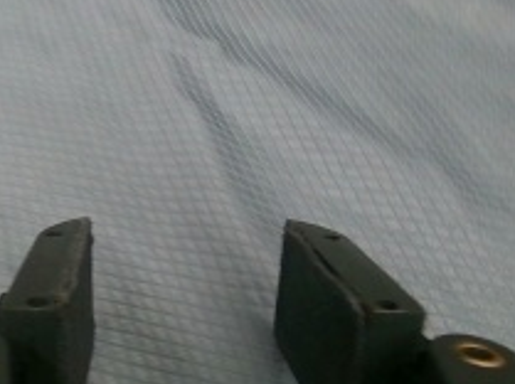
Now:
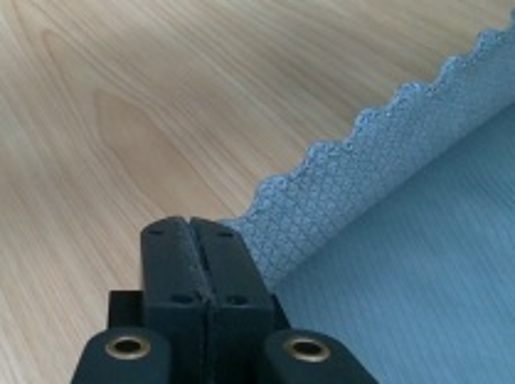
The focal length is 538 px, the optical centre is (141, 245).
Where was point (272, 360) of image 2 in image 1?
on the gripper
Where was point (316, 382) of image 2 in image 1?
on the gripper
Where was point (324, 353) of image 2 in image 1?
on the gripper
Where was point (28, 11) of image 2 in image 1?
out of view
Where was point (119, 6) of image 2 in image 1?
out of view
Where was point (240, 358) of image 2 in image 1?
on the gripper
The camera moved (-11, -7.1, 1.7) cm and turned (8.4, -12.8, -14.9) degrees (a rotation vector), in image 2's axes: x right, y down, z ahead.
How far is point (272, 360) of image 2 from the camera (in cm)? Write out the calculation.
Match in image 1: it moves with the camera, so can't triangulate
Depth ≈ 6.9 cm
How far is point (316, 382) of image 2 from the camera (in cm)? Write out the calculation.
Match in image 1: it moves with the camera, so can't triangulate
Depth ≈ 6.4 cm
